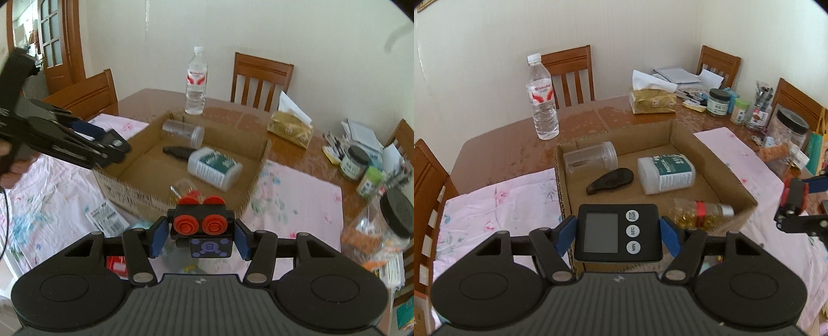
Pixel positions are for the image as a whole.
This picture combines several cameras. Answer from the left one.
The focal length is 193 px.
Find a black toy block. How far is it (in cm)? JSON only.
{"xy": [203, 230], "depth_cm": 11.9}
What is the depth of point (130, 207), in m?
0.296
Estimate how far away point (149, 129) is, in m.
0.398
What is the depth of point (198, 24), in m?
0.997
